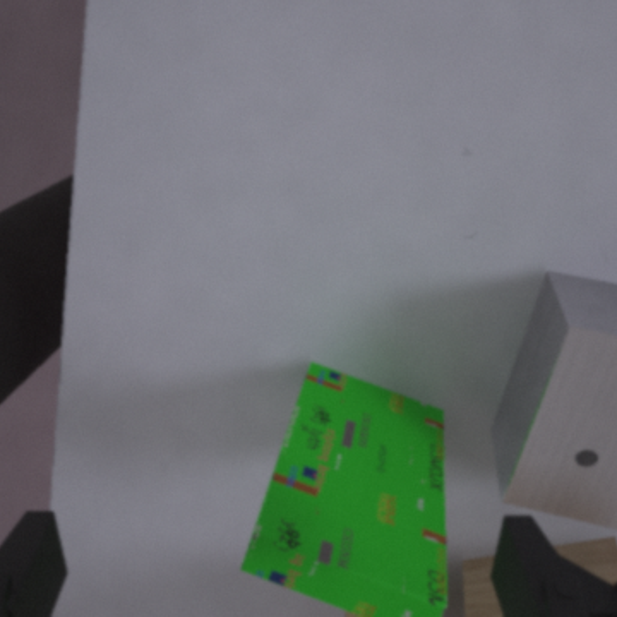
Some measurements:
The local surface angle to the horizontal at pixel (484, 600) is 90°.
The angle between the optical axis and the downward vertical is 29°.
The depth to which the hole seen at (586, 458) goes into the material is 0.4 centimetres.
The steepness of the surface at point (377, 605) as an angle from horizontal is 0°.
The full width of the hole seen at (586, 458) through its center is 0.7 centimetres.
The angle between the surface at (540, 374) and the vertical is 1°.
